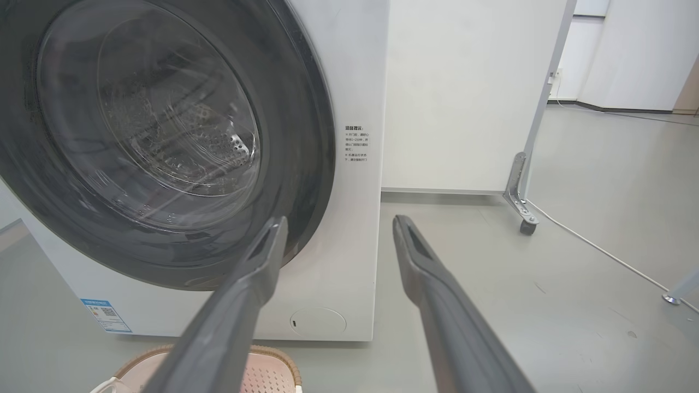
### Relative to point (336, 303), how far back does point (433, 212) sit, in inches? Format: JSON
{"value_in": 22.9}

